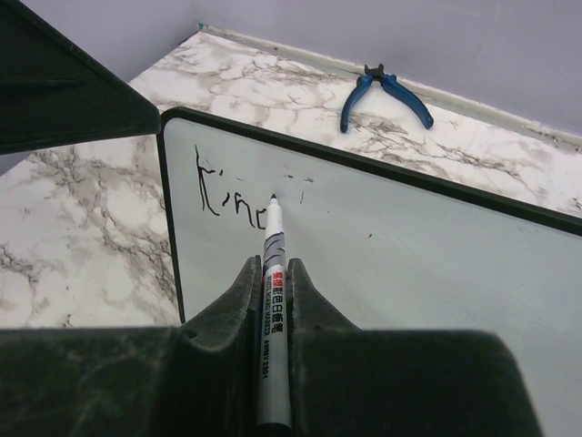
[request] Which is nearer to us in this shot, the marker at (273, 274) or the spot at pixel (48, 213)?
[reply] the marker at (273, 274)
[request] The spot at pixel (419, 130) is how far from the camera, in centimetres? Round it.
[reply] 48 centimetres
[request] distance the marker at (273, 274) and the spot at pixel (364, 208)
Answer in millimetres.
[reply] 67 millimetres
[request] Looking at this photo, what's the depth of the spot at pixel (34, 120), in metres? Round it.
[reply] 0.14 metres
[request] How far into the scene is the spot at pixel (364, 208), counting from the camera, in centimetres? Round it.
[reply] 18 centimetres
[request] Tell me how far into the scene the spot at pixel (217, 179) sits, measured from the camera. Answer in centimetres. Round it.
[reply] 21 centimetres
